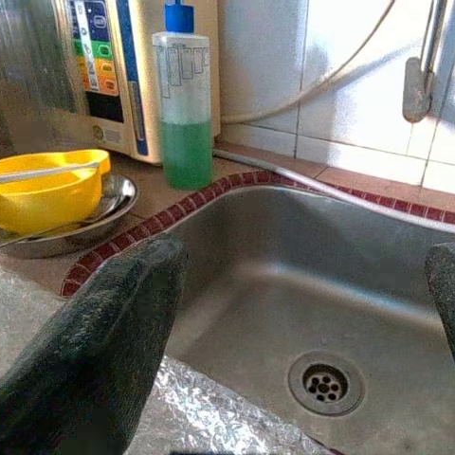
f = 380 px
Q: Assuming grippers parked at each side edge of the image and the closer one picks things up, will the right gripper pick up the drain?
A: Yes.
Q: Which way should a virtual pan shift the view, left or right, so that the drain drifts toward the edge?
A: Left.
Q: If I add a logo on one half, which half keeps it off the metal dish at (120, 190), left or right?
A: Right.
